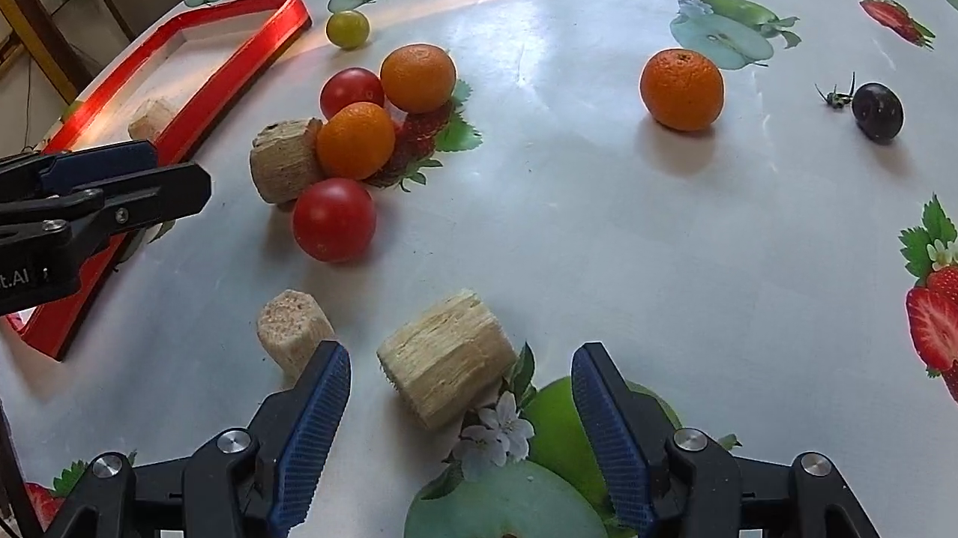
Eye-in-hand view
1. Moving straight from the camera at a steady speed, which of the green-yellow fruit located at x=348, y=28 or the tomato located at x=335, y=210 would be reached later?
The green-yellow fruit.
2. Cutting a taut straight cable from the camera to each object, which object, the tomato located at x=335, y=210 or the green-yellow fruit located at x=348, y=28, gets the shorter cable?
The tomato.
